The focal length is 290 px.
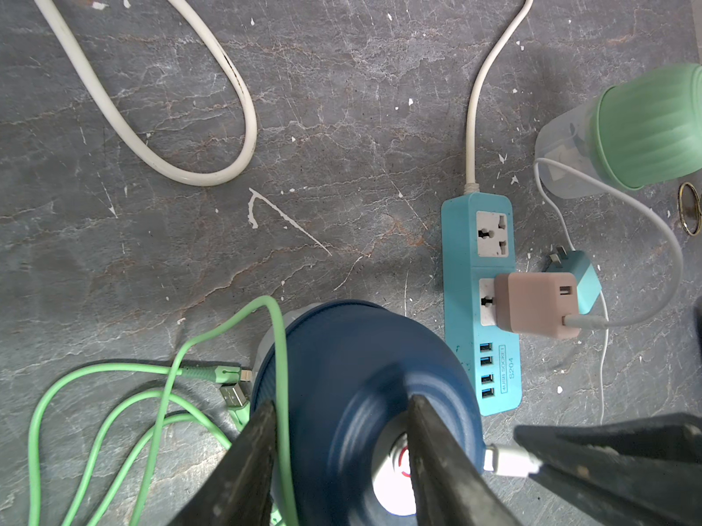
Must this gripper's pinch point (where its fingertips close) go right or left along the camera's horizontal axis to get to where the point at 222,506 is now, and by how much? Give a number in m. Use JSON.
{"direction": "left", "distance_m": 0.020}

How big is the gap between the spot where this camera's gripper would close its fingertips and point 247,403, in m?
0.10

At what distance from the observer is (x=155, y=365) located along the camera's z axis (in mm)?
161

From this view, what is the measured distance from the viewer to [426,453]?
6.8 cm

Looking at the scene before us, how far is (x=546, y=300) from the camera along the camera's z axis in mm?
195

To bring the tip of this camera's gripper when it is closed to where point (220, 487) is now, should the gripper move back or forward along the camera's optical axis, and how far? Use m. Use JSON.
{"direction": "back", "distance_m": 0.040}

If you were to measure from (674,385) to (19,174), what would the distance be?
667mm

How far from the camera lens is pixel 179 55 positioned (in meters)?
0.17

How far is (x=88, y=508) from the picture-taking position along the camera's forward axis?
149 mm

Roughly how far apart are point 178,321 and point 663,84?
37.0cm

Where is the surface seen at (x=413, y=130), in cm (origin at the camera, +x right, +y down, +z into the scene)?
(5.2, -10.4, 24.4)

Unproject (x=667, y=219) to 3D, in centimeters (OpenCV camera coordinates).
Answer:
(44.1, -5.7, 42.1)

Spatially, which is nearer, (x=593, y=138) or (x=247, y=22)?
(x=247, y=22)

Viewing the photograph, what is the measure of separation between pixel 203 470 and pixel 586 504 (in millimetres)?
180

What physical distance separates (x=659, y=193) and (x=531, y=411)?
1.190 ft

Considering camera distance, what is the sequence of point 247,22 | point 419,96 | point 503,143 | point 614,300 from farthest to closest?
point 614,300, point 503,143, point 419,96, point 247,22

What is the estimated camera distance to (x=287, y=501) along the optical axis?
79mm

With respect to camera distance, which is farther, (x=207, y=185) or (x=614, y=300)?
(x=614, y=300)

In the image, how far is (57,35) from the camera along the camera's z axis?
0.475 feet

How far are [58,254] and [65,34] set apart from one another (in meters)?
0.11

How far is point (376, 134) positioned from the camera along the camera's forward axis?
0.751ft

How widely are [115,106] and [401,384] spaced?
0.20 meters

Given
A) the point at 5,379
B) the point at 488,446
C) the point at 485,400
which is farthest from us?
the point at 485,400

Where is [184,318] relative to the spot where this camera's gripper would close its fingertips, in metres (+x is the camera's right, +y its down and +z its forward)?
(-0.094, -0.017, 0.072)

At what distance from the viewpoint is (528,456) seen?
0.11 meters

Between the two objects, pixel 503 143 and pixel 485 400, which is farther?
pixel 503 143

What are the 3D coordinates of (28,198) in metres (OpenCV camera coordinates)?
(-0.163, -0.031, 0.142)
